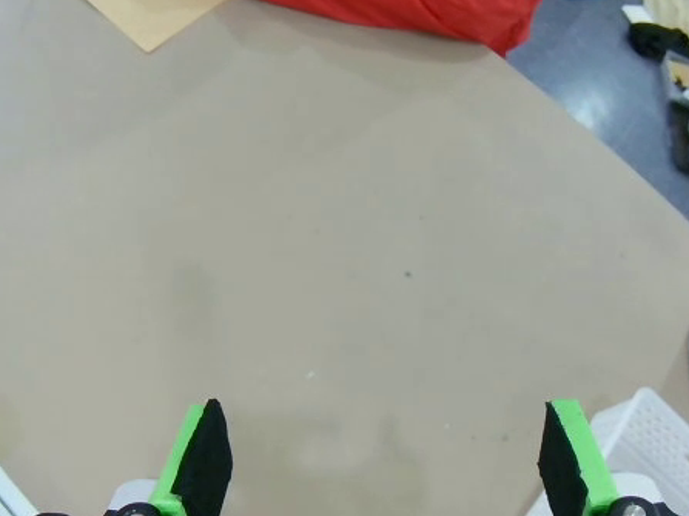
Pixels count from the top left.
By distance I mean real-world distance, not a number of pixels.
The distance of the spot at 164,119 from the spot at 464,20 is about 30 centimeters.
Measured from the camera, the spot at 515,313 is 45 centimeters away.
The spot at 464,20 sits 51 centimeters from the camera.
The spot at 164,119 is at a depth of 47 centimeters.
